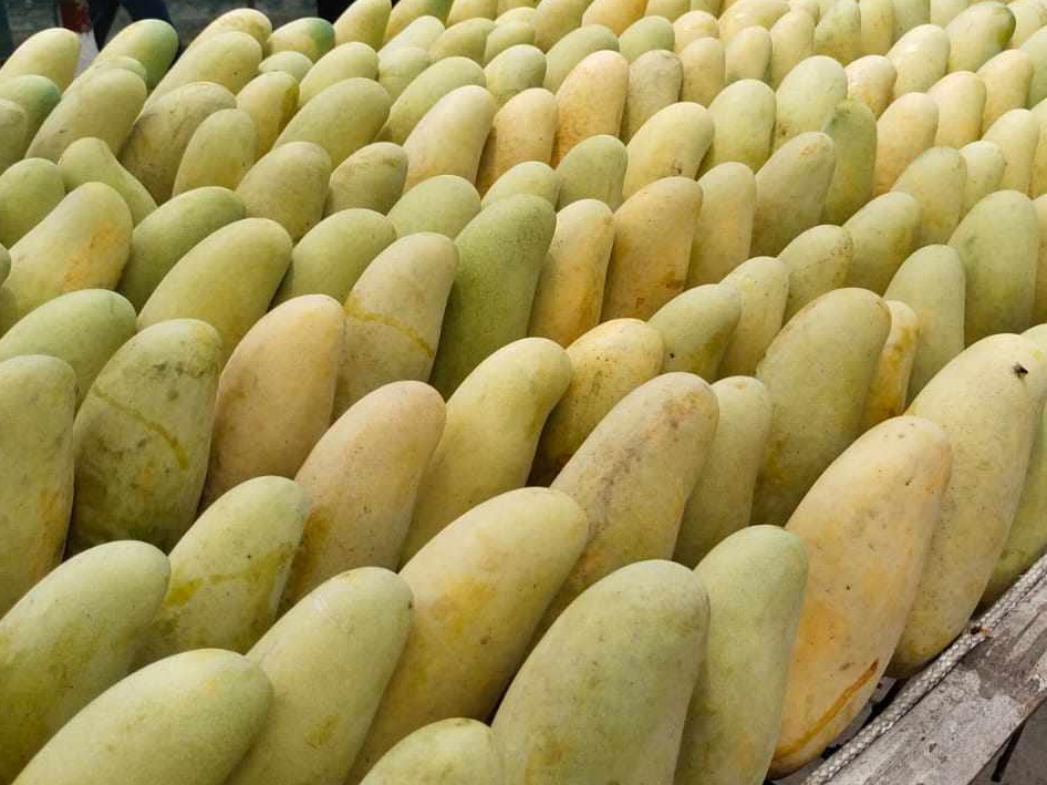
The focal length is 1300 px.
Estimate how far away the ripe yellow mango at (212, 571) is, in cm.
82.9
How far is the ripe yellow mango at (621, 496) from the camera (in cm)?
92.5
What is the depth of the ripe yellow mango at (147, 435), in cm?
94.4
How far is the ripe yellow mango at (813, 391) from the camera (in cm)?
109.2
